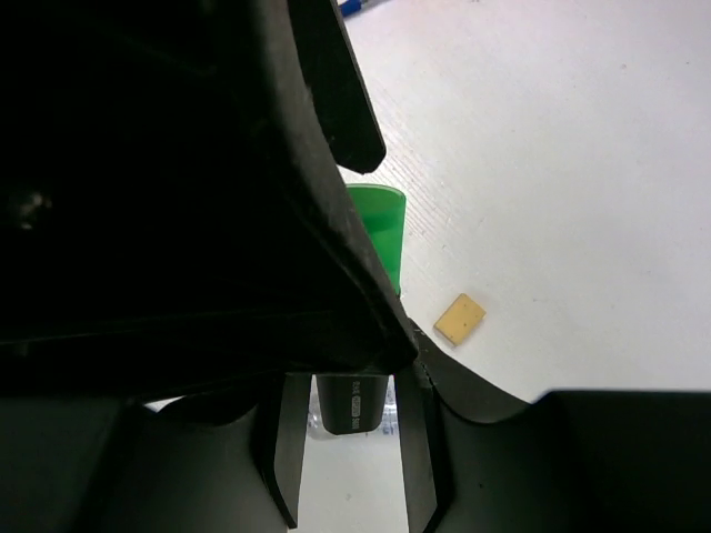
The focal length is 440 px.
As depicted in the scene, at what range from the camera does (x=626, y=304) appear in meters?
0.322

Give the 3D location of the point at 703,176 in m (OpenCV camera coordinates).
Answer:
(0.276, -0.070, 0.339)

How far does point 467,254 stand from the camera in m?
0.332

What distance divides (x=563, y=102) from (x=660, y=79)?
83mm

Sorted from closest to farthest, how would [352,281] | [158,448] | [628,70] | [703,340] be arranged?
1. [158,448]
2. [352,281]
3. [703,340]
4. [628,70]

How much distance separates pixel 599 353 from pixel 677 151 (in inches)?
6.88

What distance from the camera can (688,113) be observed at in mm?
348

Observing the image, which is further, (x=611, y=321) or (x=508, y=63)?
(x=508, y=63)

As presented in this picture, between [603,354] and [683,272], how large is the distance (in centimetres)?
9.0

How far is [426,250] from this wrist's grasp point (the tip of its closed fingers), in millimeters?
195

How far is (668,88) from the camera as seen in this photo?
35.2 cm

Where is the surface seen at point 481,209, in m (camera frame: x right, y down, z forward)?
(0.100, -0.043, 0.338)

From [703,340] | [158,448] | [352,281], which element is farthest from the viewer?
[703,340]

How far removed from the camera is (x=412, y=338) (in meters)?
0.093

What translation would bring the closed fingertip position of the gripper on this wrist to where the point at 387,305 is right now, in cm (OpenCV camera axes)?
(0.6, -1.3, -7.0)

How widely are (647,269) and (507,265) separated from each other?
0.347 ft

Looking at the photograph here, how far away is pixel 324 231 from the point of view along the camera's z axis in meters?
0.060

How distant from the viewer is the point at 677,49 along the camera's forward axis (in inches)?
14.08

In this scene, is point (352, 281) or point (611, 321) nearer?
point (352, 281)

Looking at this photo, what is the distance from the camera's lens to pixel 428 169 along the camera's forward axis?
1.130ft

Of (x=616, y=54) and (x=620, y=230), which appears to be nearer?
(x=620, y=230)

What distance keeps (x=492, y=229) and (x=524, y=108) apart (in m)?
0.106

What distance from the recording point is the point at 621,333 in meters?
0.319

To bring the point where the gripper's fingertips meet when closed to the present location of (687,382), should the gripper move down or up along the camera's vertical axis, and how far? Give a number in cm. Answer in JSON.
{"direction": "down", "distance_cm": 6.4}

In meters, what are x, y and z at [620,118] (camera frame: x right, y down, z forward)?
(0.216, -0.118, 0.348)

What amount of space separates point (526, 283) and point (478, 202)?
2.81 inches

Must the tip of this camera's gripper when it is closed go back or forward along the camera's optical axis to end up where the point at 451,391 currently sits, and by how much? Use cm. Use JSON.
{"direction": "back", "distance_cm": 6.7}
